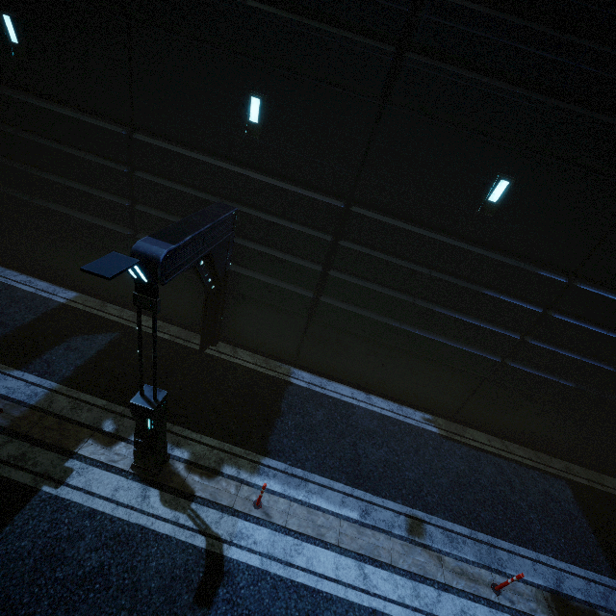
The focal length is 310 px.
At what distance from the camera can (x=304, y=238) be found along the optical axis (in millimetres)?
8492

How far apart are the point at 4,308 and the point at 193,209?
278 inches

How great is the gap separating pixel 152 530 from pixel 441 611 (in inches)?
244

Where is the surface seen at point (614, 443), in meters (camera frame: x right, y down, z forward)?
(10.23, 4.51, 10.28)

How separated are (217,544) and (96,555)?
215 centimetres

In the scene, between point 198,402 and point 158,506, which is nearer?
point 158,506

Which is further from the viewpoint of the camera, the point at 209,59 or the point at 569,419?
the point at 569,419

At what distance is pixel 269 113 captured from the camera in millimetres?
7316

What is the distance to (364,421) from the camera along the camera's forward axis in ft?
32.6

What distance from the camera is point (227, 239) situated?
838 cm

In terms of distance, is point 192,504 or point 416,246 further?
point 416,246

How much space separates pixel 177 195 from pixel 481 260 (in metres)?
8.33

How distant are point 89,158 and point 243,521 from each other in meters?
10.1

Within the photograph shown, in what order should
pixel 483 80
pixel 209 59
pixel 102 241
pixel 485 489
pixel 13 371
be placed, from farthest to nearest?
1. pixel 102 241
2. pixel 485 489
3. pixel 13 371
4. pixel 209 59
5. pixel 483 80

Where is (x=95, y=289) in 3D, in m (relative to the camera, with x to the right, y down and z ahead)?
(-7.70, -0.68, 11.17)

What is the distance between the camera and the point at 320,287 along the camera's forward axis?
964cm

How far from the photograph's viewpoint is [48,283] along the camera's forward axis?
11.2m

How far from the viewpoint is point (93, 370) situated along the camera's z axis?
881 cm

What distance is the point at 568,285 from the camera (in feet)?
26.1

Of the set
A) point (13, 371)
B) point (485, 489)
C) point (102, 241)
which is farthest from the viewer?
point (102, 241)

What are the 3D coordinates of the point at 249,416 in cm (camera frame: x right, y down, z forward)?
(-169, 315, 895)

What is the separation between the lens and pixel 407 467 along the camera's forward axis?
8984 millimetres

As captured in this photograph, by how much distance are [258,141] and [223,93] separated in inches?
49.7
